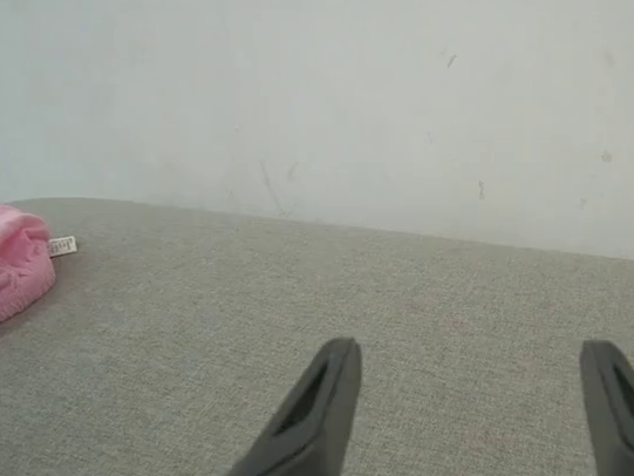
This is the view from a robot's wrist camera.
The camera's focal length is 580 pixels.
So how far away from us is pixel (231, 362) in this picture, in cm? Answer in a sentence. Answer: Pixel (231, 362) sits about 34.7 cm away.
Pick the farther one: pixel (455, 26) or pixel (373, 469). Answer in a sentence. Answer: Pixel (455, 26) is farther.
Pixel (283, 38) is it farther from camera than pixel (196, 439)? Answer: Yes.
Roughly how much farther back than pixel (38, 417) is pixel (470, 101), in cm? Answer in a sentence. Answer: My estimate is 21.0 cm.
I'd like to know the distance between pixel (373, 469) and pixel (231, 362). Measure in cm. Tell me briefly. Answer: Just about 11.8 cm.
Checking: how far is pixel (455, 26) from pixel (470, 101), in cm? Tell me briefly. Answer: Somewhere around 6.8 cm.
